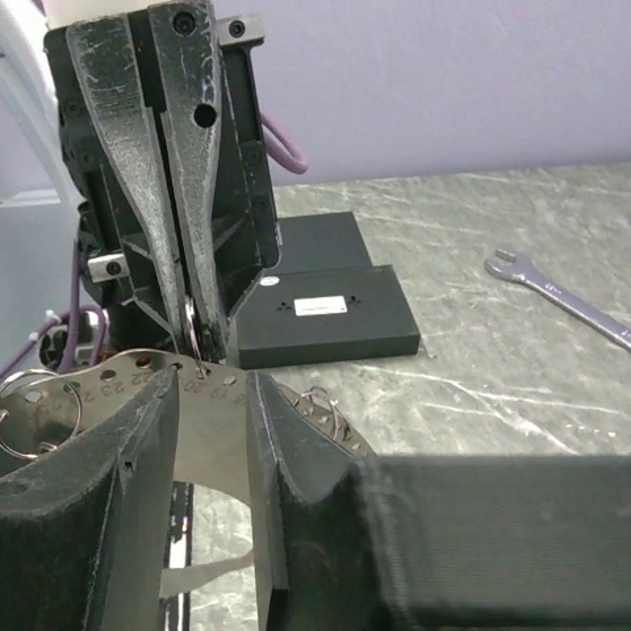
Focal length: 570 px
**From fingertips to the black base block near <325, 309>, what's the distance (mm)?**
About 385 mm from the black base block near <325, 309>.

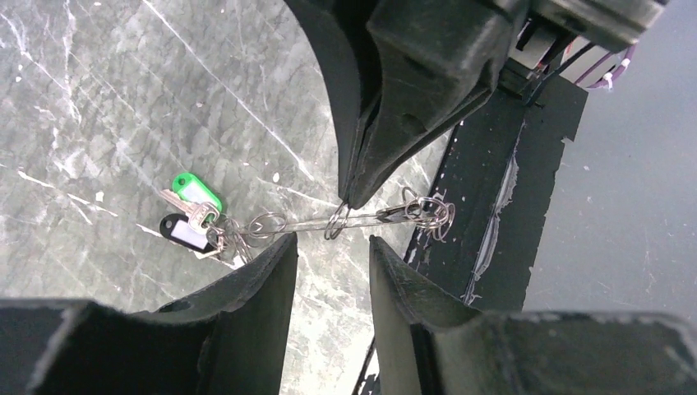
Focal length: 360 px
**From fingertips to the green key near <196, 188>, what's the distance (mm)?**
About 193 mm from the green key near <196, 188>.

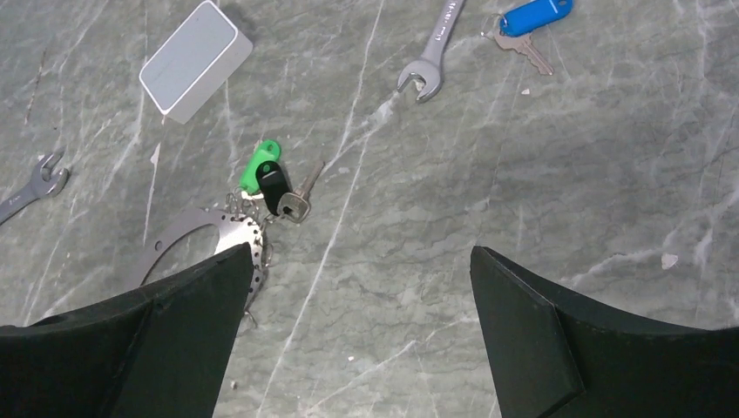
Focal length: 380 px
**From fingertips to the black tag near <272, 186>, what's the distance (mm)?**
About 176 mm from the black tag near <272, 186>.

